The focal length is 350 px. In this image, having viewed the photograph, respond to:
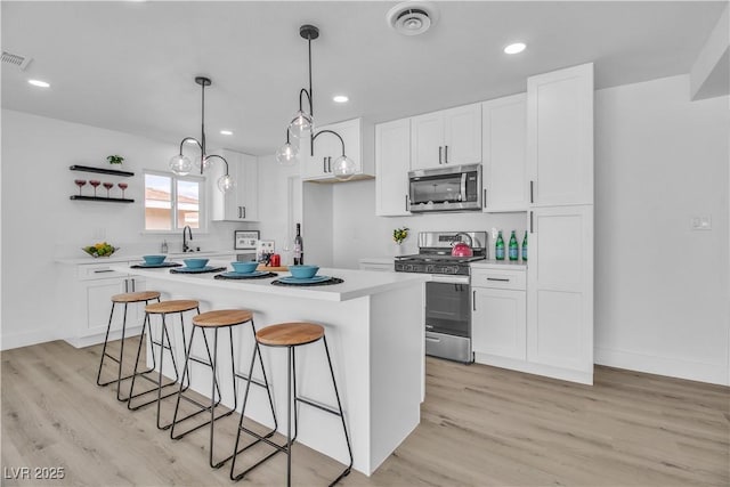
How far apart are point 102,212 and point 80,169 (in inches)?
21.7

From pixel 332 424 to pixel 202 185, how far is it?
4.64 metres

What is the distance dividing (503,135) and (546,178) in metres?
0.68

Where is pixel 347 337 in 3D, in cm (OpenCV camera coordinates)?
(-9, 48, 183)

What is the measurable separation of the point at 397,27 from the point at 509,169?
178 centimetres

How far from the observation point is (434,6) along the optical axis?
81.2 inches

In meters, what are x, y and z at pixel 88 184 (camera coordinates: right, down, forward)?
(-3.27, -0.70, 4.19)

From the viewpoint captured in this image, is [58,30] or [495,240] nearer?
[58,30]

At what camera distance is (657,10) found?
2.10 m

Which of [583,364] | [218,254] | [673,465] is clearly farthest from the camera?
[218,254]

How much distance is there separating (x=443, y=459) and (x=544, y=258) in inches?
73.0

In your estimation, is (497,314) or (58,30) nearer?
(58,30)

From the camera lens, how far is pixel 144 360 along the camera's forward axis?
11.0 feet

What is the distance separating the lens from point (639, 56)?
262 centimetres

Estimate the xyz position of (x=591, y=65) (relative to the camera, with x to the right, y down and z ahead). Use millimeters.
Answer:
(1740, -1368, 2729)

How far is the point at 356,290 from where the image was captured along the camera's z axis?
1.58 meters

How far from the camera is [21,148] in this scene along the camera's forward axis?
3730 mm

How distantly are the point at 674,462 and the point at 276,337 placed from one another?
215 centimetres

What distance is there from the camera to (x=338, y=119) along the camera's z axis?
4.11 metres

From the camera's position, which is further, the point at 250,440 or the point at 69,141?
the point at 69,141

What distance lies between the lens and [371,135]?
4.24m

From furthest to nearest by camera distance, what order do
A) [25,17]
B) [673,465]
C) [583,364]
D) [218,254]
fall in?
[218,254] > [583,364] > [25,17] > [673,465]

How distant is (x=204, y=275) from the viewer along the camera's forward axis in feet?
7.54
